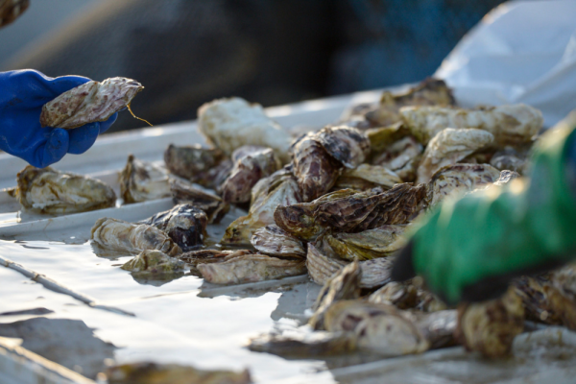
lens-to-single oyster held in hand at (89, 103) distance:
765 millimeters
camera distance pixel (334, 141) minus pixel (554, 326):
212 millimeters
camera-to-oyster at (478, 118) distance:
879 millimeters
distance camera to pixel (38, 122):
804 millimeters
pixel (497, 264) depth value:
519 millimeters
Euclidean the single oyster held in hand at (89, 103)–pixel (334, 141):
232 millimeters
